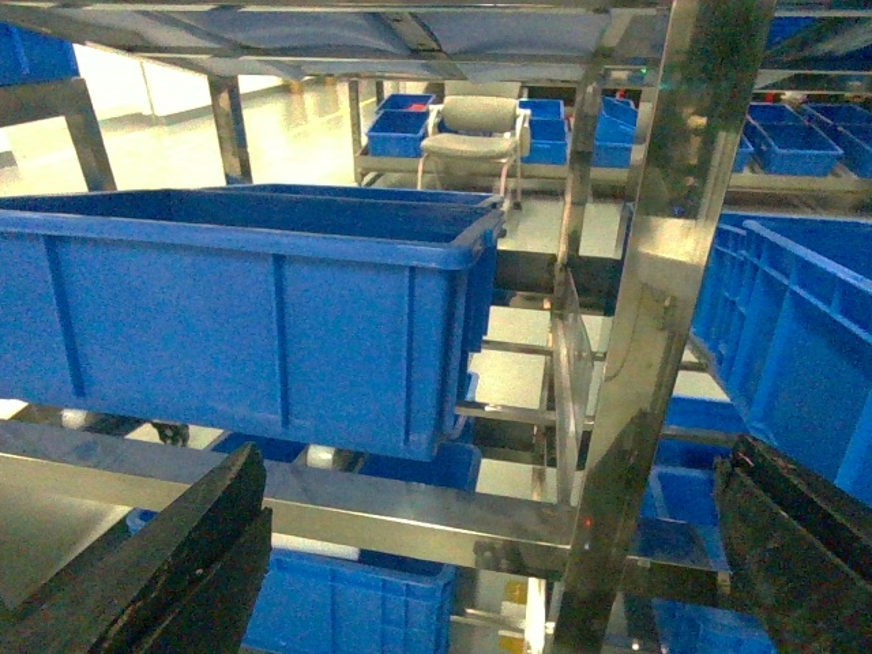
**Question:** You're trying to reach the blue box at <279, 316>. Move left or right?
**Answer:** left

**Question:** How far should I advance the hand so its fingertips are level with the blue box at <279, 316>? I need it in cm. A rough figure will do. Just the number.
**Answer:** 29

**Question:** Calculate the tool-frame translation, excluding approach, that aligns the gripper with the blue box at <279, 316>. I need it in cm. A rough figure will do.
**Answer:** left: 13, down: 12

